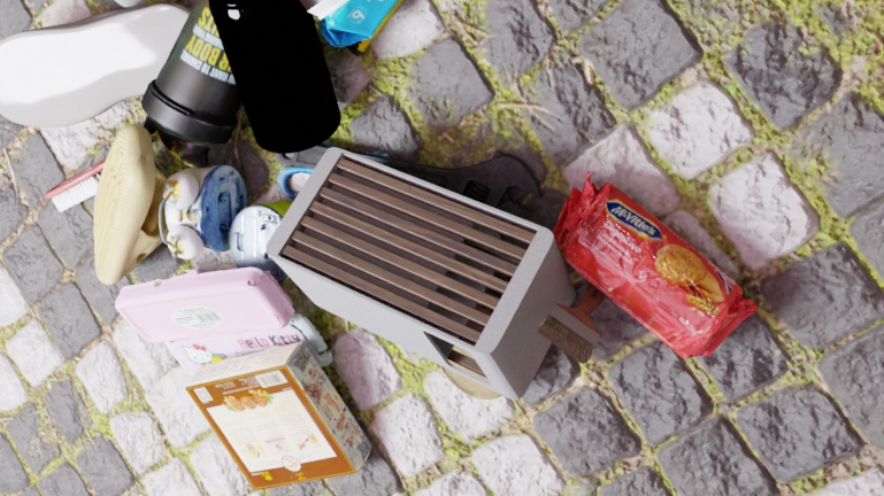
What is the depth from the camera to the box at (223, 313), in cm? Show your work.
Opposite edges: (115, 302), (331, 362)
Physical span parallel to the image plane ≈ 23.2 cm
Apparent span = √((331 - 115)² + (362 - 302)²) = 224 px
Focal length ≈ 1050 px
Depth = focal length · physical span / apparent span = 1050 · 23.2 / 224 = 108.8 cm
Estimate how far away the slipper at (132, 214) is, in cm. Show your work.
Opposite edges: (125, 124), (118, 282)
Physical span parallel to the image plane ≈ 16.6 cm
Apparent span = √((125 - 118)² + (282 - 124)²) = 158 px
Depth = focal length · physical span / apparent span = 1050 · 16.6 / 158 = 110.3 cm
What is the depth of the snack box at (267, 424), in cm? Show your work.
Opposite edges: (186, 388), (369, 454)
Physical span parallel to the image plane ≈ 20.0 cm
Apparent span = √((369 - 186)² + (454 - 388)²) = 195 px
Depth = focal length · physical span / apparent span = 1050 · 20.0 / 195 = 107.7 cm
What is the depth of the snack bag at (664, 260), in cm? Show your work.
Opposite edges: (564, 203), (728, 336)
Physical span parallel to the image plane ≈ 17.5 cm
Apparent span = √((728 - 564)² + (336 - 203)²) = 211 px
Depth = focal length · physical span / apparent span = 1050 · 17.5 / 211 = 87.1 cm
